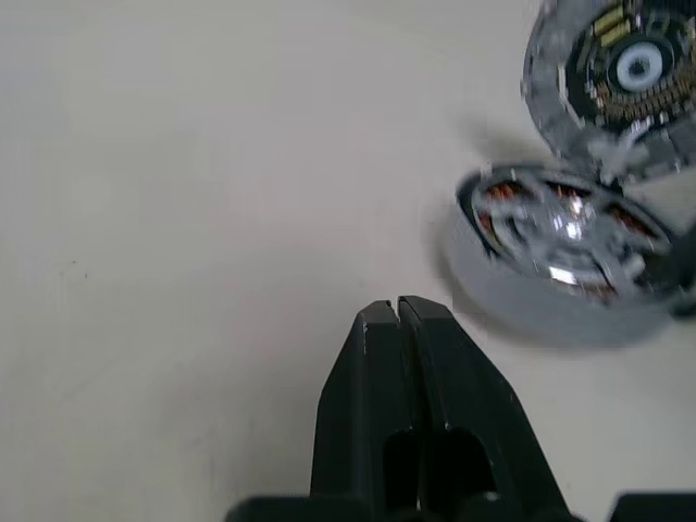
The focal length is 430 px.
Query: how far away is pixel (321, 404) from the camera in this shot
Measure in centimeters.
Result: 7
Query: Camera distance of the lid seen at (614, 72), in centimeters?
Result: 19
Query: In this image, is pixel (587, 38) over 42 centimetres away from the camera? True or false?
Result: false
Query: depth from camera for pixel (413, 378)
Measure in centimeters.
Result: 7
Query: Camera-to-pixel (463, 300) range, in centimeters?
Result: 18
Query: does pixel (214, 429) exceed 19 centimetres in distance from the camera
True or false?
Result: false
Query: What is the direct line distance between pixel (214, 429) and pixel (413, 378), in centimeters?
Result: 8
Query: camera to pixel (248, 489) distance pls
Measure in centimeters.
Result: 12
